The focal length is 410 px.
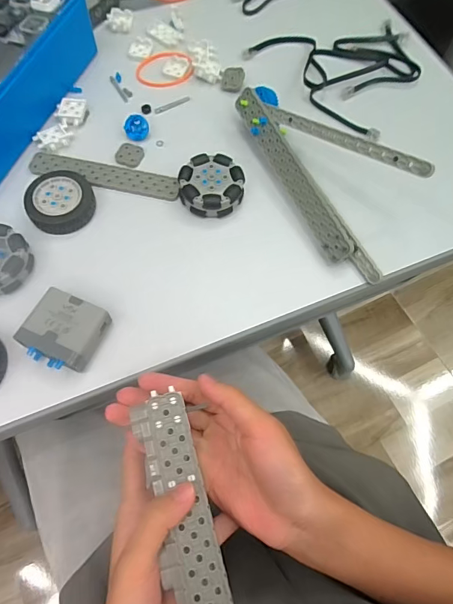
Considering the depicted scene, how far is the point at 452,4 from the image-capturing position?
0.776m

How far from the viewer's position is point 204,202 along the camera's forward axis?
14.68 inches

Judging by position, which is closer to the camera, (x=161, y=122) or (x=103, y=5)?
(x=161, y=122)

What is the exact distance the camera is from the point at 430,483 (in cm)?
86.2

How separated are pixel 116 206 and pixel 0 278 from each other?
0.120 meters

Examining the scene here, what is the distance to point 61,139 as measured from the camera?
0.419 metres

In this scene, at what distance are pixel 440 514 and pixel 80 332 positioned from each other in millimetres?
883

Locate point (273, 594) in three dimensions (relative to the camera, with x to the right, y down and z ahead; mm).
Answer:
(36, 224, 305)

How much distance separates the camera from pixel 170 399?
10.84 inches

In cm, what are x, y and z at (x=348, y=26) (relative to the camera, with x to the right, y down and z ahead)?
(15.0, -33.9, 50.4)

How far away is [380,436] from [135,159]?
795mm

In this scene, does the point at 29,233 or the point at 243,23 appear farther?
the point at 243,23

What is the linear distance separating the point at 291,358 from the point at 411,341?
298mm

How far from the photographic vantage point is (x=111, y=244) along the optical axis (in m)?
0.373

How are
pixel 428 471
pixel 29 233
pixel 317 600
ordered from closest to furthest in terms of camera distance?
pixel 317 600 < pixel 29 233 < pixel 428 471

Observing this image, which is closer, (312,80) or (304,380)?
(312,80)

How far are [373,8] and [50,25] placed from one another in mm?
388

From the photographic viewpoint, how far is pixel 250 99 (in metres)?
0.406

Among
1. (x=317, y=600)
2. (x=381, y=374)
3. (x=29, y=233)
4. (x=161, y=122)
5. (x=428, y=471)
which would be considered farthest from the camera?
(x=381, y=374)

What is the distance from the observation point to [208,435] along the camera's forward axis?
1.003 ft

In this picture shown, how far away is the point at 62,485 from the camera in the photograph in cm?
42.0

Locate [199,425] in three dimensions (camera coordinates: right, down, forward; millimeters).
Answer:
(-21, 96, 313)

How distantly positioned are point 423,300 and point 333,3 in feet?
2.450
